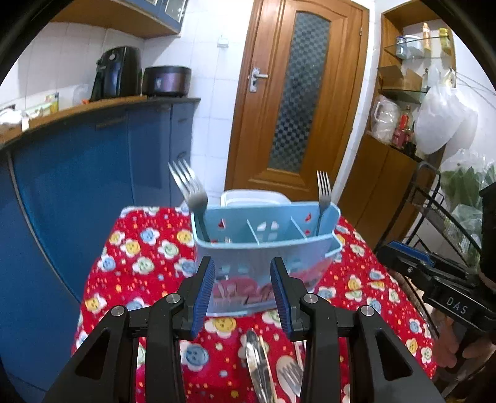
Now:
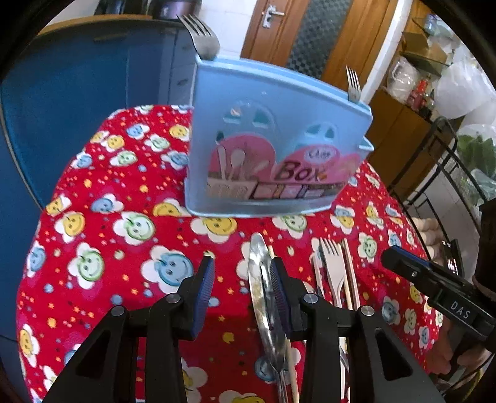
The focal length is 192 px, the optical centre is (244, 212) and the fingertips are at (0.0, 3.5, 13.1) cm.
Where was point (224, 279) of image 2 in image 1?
[230, 359]
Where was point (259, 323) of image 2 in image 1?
[253, 384]
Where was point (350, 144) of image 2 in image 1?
[319, 254]
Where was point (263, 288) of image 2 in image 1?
[257, 363]
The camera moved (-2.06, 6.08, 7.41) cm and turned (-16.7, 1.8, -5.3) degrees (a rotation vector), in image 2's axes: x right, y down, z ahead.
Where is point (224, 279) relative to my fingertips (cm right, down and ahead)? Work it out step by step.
In image 1: (230, 359)
Lens distortion: too large to triangulate
Estimated depth ≈ 14.2 cm
Right of the camera ≈ -1.5 cm
Down from the camera ≈ 5.2 cm
From the fingertips = (right, down, depth) - fingertips = (-1.5, 5.2, 14.2) - (0.0, 3.5, 13.1) = (-1.5, 1.7, 1.1) cm
Between the fingers? no
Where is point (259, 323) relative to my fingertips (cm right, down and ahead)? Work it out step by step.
In image 1: (253, 384)
Lens distortion: too large to triangulate
Estimated depth ≈ 12.5 cm
Right of the camera ≈ 1.1 cm
Down from the camera ≈ 8.2 cm
From the fingertips = (right, down, depth) - fingertips = (1.1, 8.2, 12.5) - (0.0, 3.5, 13.1) = (1.1, 4.7, -0.6) cm
Between the fingers? no
